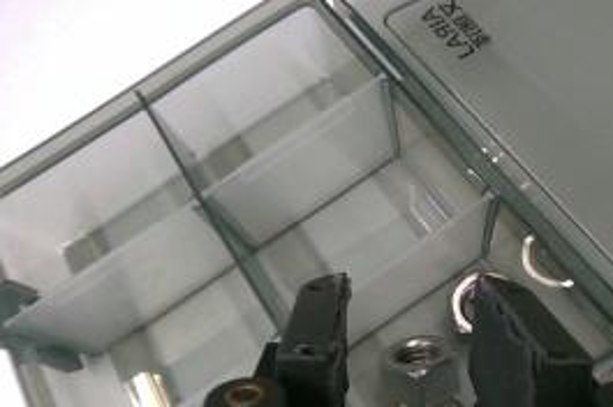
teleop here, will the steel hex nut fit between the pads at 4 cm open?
Yes.
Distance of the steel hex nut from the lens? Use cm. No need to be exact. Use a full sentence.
The camera is separated from the steel hex nut by 14 cm.
